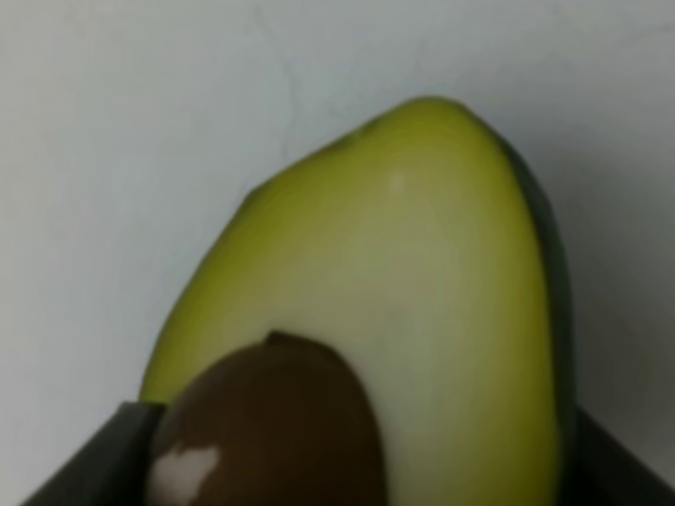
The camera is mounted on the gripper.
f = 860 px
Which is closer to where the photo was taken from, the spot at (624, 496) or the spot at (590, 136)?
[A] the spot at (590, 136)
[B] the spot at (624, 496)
[B] the spot at (624, 496)
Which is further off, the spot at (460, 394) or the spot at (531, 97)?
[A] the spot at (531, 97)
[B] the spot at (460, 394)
[A] the spot at (531, 97)
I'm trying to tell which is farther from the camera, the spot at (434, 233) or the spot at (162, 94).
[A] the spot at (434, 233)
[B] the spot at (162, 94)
[B] the spot at (162, 94)
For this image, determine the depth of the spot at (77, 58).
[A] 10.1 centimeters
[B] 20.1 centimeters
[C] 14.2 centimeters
[C] 14.2 centimeters
